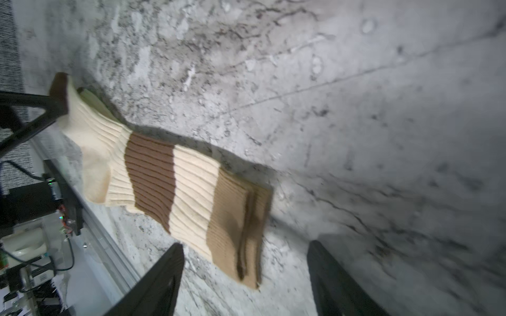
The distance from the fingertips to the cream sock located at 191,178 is 6cm.
